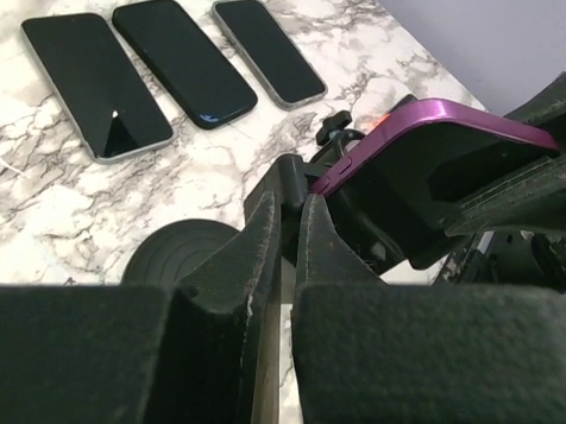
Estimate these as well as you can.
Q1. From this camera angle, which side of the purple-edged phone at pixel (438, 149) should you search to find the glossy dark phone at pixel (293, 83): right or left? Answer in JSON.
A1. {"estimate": "left"}

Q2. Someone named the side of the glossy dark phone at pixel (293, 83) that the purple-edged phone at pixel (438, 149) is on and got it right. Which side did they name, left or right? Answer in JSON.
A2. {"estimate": "right"}

